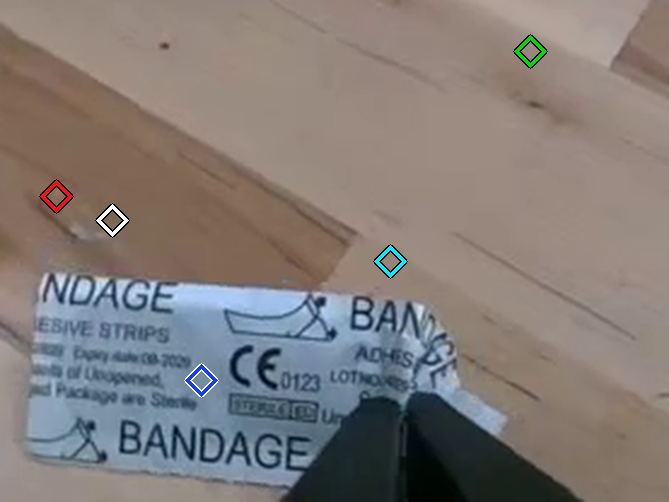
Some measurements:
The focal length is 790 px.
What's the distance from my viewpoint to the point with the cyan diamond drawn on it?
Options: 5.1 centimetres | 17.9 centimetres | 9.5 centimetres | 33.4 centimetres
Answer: 9.5 centimetres
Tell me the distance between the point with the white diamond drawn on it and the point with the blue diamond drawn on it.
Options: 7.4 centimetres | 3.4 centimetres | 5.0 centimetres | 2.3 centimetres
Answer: 2.3 centimetres
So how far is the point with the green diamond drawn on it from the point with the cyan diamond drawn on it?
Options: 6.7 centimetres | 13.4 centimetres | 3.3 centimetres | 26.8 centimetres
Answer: 3.3 centimetres
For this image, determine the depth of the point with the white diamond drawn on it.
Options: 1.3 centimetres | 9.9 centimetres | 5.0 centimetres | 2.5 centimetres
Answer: 9.9 centimetres
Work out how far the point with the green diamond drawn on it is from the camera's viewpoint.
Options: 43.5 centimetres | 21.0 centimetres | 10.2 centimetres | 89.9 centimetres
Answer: 10.2 centimetres
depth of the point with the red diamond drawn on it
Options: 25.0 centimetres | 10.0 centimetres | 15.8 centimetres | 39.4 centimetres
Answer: 10.0 centimetres
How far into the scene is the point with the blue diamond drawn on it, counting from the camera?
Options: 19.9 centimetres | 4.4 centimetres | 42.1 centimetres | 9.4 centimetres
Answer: 9.4 centimetres
